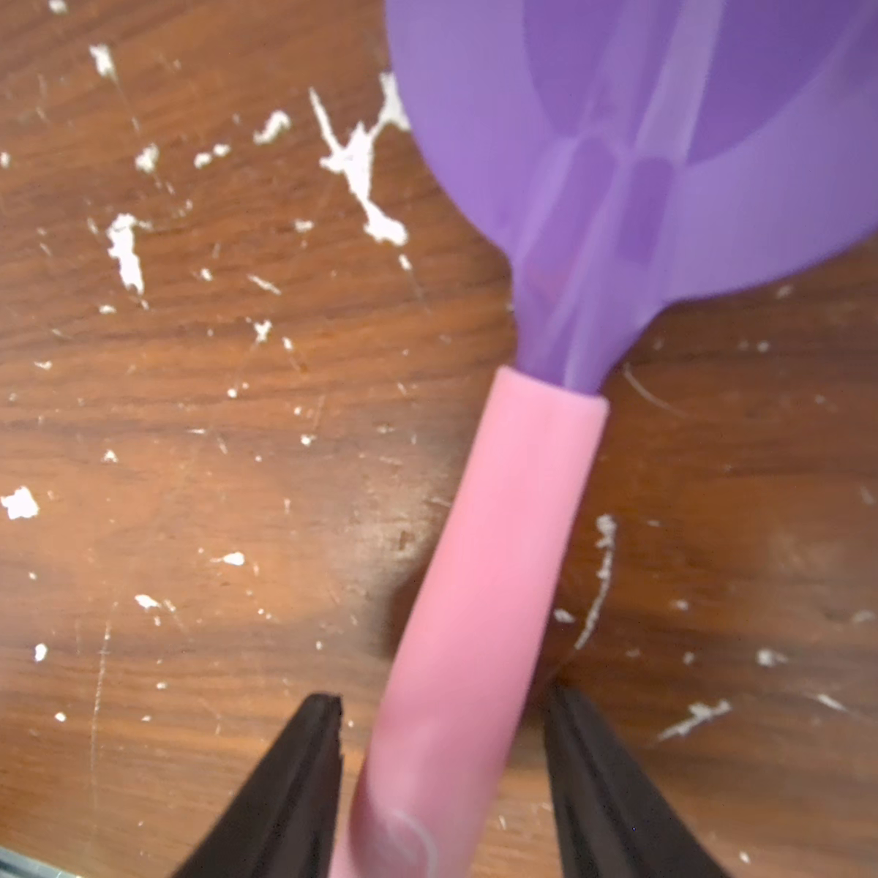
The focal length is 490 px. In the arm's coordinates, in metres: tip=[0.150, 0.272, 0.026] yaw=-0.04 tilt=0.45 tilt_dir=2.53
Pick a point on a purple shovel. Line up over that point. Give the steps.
Purple shovel: pixel (552, 426)
Where the gripper would land: (447, 726)
Offset right in the image ~ 0.017 m
Offset up in the image ~ 0.057 m
Image right, in the arm's axes = (cos(yaw), sin(yaw)) = (cos(-0.04), sin(-0.04)) = (0.999, -0.040)
Image up, in the arm's axes = (-sin(yaw), cos(yaw)) = (0.040, 0.999)
Move = offset right * image right + offset up * image up = 0.017 * (0.999, -0.040) + 0.057 * (0.040, 0.999) = (0.019, 0.056) m
Target = tip + move = (0.150, 0.272) + (0.019, 0.056) = (0.169, 0.328) m
Distance to move = sqrt(0.019**2 + 0.056**2) = 0.059 m
Lined up before moving (within 0.02 m)? 0.059 >= 0.02, so no
